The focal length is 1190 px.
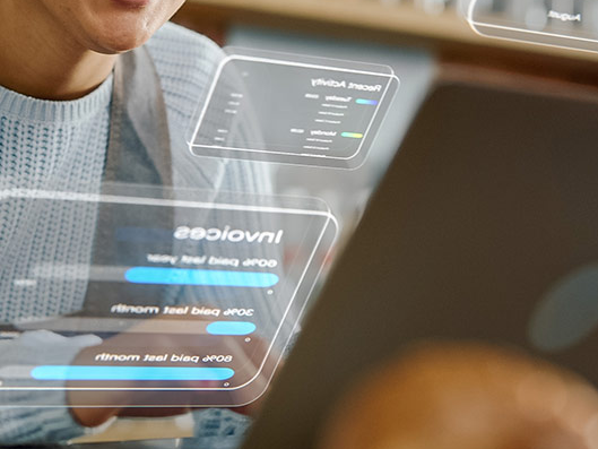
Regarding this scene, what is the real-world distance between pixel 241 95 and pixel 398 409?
0.63 meters

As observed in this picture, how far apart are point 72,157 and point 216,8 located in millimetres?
1380

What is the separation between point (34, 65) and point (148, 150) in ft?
0.62

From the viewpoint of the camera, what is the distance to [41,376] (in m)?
0.84

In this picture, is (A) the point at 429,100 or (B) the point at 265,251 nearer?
(A) the point at 429,100

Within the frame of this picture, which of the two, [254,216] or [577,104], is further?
[254,216]

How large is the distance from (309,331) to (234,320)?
0.30 meters

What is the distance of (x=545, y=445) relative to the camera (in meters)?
0.38

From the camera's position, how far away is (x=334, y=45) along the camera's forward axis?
2.79m

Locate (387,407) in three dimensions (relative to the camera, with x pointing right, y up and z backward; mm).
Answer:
(30, -61, -402)

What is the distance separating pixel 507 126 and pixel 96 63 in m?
0.72

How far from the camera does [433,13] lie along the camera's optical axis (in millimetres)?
2739

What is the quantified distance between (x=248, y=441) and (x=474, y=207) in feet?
0.55

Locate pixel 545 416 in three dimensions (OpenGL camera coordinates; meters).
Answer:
(0.08, -0.06, -0.39)

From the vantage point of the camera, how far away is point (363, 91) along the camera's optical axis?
95 cm

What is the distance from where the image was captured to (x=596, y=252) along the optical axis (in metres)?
0.68

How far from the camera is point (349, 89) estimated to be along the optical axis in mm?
941

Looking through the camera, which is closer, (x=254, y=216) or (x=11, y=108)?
(x=254, y=216)

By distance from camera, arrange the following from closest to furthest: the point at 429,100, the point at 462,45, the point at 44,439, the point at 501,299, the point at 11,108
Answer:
1. the point at 429,100
2. the point at 501,299
3. the point at 44,439
4. the point at 11,108
5. the point at 462,45

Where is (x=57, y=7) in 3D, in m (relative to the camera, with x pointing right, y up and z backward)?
(-0.25, 0.22, -1.23)

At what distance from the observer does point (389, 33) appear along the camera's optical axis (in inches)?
108

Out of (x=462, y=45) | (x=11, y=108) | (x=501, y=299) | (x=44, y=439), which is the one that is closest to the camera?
(x=501, y=299)

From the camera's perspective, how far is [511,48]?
293 centimetres
